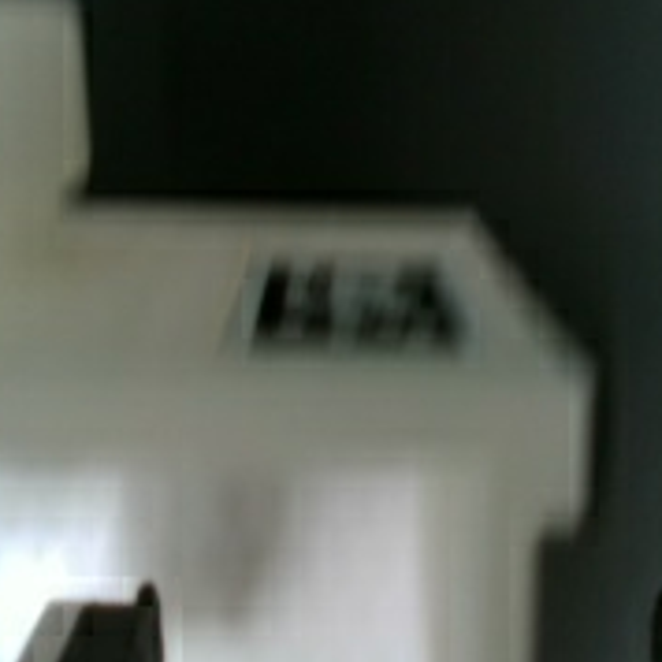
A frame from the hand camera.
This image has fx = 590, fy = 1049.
Estimate the distance that separates point <392, 79> and point <552, 46>. I need it in inches. Answer in JSON. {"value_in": 0.9}
Estimate the distance that separates point <604, 593> and point <593, 53>. I need it in inches. Answer in JSON. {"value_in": 2.0}
Estimate the distance that separates point <615, 403> and point <641, 295>. I need it in inches. Answer in JSON. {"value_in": 0.4}
How far off is point <593, 53> from whoever took this picture? I need it in inches. Answer in JSON. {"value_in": 3.3}
If I'm looking through this camera, how far away is point <425, 225>? I need it in inches. Answer in JSON. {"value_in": 3.4}
Give me the depth of point <641, 295>. I need it in inches. Answer in JSON. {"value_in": 3.5}
Please report the distance between the lens and point <552, 46>. I need it in inches. Answer in JSON. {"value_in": 3.3}
Depth estimate for point <604, 593>, please. I need it in inches. Answer in JSON. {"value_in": 3.8}
